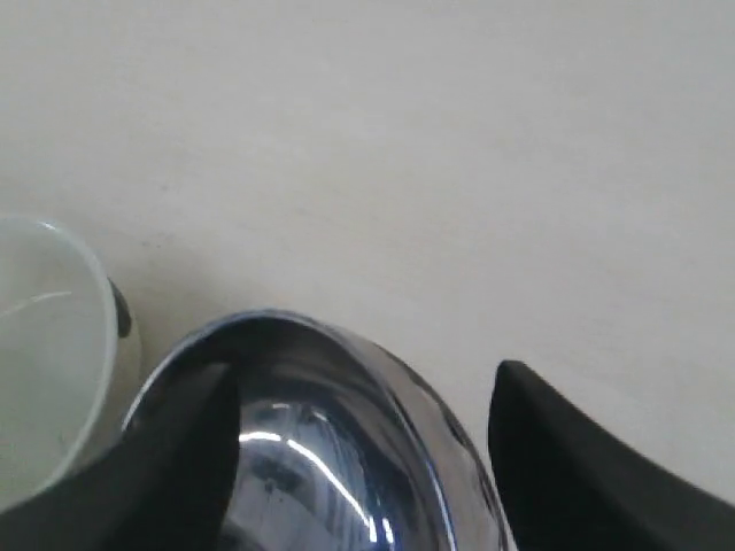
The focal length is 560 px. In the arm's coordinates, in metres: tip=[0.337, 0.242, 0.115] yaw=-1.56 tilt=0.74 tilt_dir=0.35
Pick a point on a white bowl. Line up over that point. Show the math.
White bowl: at (46, 367)
Where the gripper would land: (438, 423)
Error right in the picture ≈ -0.193 m
Error up in the picture ≈ 0.026 m
Picture right, in the arm's axes = (cos(yaw), sin(yaw)) = (cos(-1.56), sin(-1.56)) = (0.011, -1.000)
Picture up, in the arm's axes = (-sin(yaw), cos(yaw)) = (1.000, 0.011)
Move = error right · picture right + error up · picture up = -0.193 · (0.011, -1.000) + 0.026 · (1.000, 0.011) = (0.024, 0.193) m
Target = tip + move = (0.337, 0.242) + (0.024, 0.193) = (0.361, 0.435) m
Length of the move = √(0.024² + 0.193²) = 0.194 m
Lined up before the move (within 0.02 m)? 0.194 ≥ 0.02, so no
